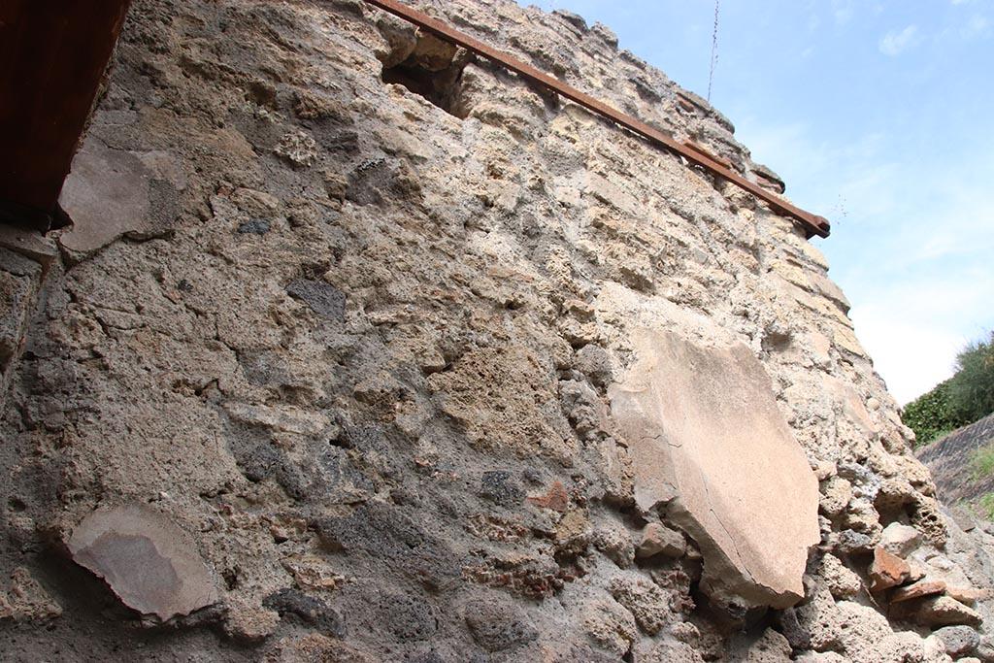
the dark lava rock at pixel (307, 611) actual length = 0.5 ft
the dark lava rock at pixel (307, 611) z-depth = 8.1 ft
